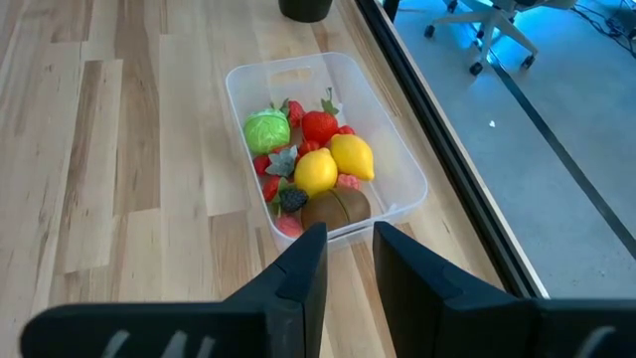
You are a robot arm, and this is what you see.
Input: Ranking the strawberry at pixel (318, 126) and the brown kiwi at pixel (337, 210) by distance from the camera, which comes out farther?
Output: The strawberry, I'd say.
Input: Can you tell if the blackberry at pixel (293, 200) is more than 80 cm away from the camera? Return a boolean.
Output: False
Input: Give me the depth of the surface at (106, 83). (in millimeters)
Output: The surface at (106, 83) sits about 391 mm away.
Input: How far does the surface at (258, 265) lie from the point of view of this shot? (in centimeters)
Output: Roughly 30.2 cm.
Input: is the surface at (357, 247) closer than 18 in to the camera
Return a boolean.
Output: True
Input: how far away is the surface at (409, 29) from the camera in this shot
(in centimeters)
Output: Its depth is about 197.8 cm.
